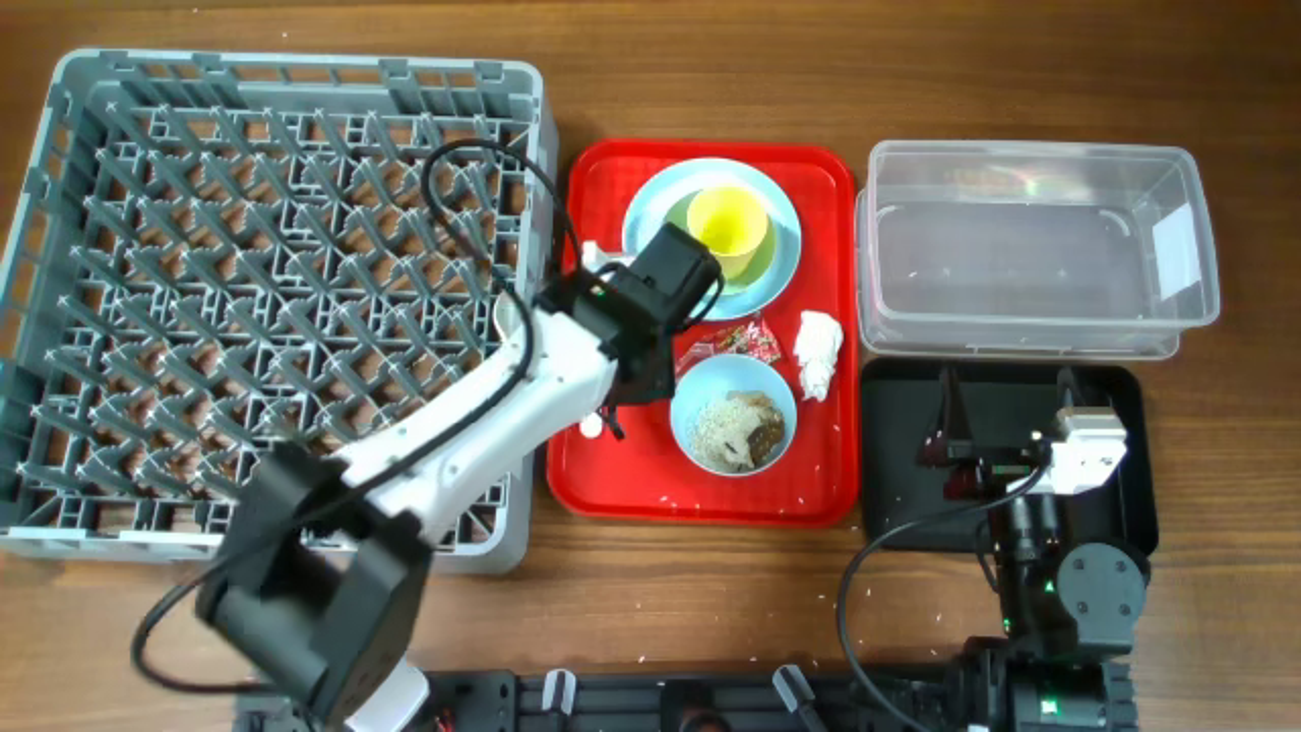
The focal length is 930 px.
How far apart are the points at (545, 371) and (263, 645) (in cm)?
20.1
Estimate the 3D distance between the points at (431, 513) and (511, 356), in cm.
11.8
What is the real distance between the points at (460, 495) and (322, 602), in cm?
8.4
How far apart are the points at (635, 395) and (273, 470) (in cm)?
36.8
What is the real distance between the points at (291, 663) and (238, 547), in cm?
6.1
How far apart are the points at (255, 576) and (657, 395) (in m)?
0.381
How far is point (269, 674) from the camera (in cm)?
45.2
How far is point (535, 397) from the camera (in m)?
0.516
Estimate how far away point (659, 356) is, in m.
0.617
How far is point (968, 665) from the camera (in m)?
0.708
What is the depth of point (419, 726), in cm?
68.8
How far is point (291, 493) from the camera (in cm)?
42.9
